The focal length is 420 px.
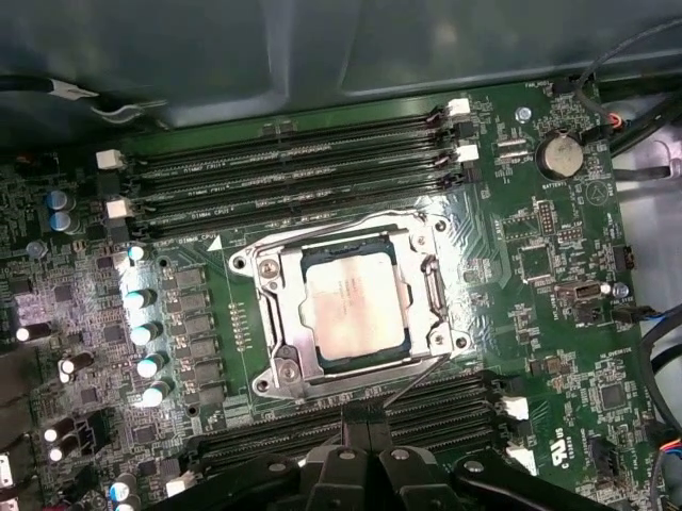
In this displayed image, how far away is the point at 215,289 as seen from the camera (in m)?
0.186

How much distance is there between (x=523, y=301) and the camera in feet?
0.673

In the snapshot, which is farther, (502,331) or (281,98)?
(502,331)

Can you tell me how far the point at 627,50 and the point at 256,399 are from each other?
235 mm

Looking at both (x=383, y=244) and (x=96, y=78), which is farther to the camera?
(x=383, y=244)

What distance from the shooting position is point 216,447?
0.183m

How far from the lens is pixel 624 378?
212 mm

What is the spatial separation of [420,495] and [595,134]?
7.44 inches

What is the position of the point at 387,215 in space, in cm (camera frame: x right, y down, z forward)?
(2.2, -2.0, 19.4)

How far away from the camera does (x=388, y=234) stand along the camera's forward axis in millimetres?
191

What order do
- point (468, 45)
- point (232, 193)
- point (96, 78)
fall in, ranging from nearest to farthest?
point (96, 78)
point (468, 45)
point (232, 193)

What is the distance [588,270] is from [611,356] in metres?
0.045

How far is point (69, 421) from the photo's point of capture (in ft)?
0.576

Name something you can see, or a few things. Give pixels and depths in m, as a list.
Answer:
- cpu cover (415,228): 0.194 m

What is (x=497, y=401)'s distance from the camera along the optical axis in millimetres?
190

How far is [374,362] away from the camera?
0.631 feet

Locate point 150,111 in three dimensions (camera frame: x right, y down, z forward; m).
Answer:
(-0.077, -0.061, 0.173)

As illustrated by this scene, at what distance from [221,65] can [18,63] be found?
0.192 feet
